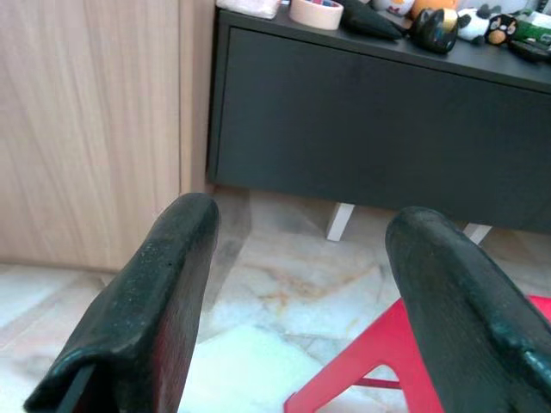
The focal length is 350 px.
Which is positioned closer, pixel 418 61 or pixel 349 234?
pixel 418 61

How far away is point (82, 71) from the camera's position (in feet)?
1.438

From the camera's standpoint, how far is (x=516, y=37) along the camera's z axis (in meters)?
0.848

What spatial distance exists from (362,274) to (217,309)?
1.327ft

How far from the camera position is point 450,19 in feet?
2.010

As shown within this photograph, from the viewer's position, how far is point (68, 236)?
63.7cm

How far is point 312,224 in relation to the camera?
1.058 m

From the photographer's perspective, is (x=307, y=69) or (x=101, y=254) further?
(x=101, y=254)

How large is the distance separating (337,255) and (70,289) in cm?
65.9

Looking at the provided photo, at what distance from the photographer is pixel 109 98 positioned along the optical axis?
1.516 feet

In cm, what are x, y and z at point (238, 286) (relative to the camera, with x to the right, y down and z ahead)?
(-9.6, 19.9, 83.7)

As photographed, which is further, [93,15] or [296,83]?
[296,83]

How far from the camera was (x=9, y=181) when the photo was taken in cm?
55.5

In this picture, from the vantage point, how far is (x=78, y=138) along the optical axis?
19.74 inches

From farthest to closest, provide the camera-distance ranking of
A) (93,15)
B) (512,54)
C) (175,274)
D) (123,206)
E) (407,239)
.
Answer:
(512,54), (123,206), (93,15), (407,239), (175,274)

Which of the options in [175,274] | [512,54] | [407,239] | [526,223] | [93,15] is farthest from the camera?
[526,223]

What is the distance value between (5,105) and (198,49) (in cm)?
27.4

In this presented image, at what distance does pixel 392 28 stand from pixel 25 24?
1.855 ft

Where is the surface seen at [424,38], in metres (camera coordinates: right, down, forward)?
(0.271, -0.306, 0.639)

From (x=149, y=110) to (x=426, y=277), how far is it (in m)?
0.468

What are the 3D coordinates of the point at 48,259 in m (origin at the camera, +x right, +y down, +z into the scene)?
(-0.456, 0.111, 0.682)

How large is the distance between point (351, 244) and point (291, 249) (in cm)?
19.0

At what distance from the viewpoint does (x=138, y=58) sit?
16.84 inches
